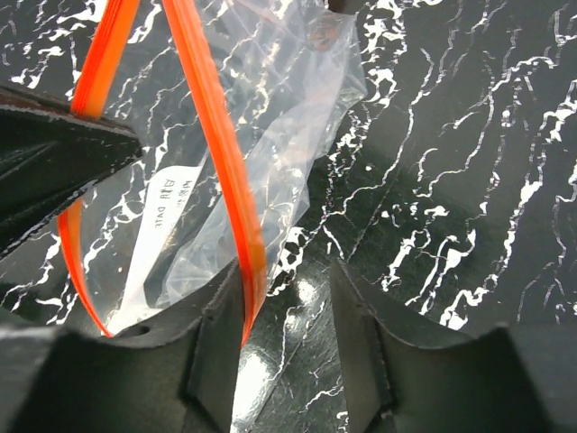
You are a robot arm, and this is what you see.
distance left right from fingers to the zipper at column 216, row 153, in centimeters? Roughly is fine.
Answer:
Left by 2 cm
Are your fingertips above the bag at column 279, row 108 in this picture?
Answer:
No
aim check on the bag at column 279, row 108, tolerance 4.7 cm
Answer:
No
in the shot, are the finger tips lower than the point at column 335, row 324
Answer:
No
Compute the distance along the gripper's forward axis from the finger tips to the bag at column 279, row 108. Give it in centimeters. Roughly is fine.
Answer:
23 cm
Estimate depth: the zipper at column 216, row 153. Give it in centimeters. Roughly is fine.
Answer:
12 cm
